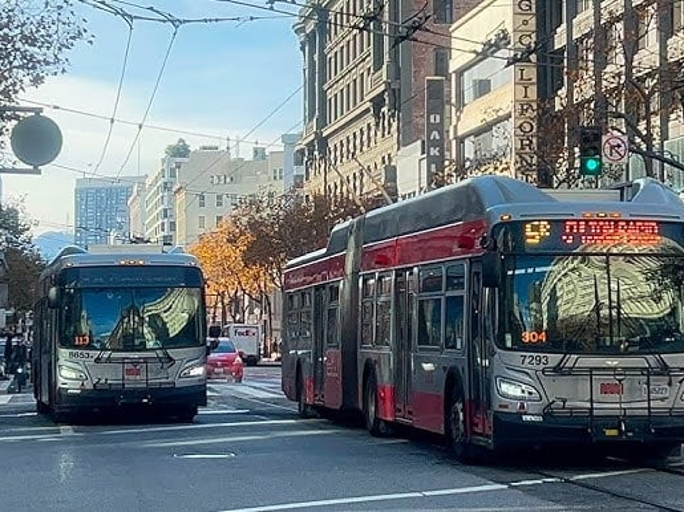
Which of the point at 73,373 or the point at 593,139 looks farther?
the point at 593,139

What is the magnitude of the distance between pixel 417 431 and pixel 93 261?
22.4 ft

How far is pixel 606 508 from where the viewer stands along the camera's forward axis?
1293 centimetres

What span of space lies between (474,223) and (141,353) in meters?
9.58

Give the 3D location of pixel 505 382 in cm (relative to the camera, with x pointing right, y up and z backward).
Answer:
(168, -130, -1601)

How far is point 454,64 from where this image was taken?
7349 cm

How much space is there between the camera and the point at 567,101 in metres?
45.0

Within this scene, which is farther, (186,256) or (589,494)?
(186,256)

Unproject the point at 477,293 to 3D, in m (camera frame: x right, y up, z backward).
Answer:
(1.47, -0.41, -16.93)

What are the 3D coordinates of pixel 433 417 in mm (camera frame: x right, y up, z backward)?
(1097, -1932, -18654)

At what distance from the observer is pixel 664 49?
50384 millimetres

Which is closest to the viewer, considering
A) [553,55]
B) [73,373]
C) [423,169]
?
[73,373]

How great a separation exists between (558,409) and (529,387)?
0.37 m

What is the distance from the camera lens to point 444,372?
18138mm

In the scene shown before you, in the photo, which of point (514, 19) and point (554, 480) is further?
point (514, 19)

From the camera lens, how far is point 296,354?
92.7 feet

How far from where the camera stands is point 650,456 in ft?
57.8

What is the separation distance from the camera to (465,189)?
17888 millimetres

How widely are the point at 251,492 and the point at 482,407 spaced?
9.90ft

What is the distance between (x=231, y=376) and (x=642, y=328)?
3688cm

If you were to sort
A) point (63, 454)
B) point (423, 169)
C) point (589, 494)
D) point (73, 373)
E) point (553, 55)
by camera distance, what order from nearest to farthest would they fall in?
point (589, 494), point (63, 454), point (73, 373), point (553, 55), point (423, 169)

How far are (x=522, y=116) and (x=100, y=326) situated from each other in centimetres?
3813

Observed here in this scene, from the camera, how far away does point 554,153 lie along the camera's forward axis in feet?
146
